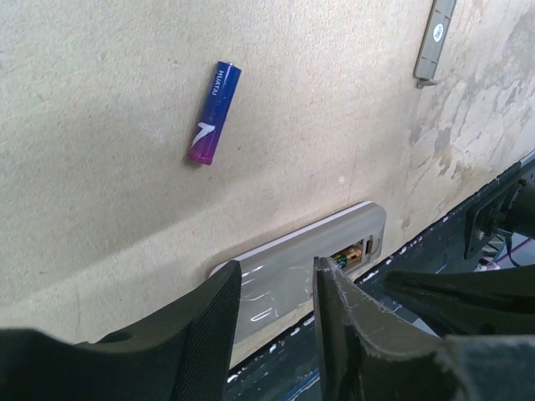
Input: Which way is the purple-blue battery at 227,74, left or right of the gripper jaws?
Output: Hmm, left.
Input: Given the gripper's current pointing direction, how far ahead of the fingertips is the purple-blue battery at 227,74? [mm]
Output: I'd say 56mm.
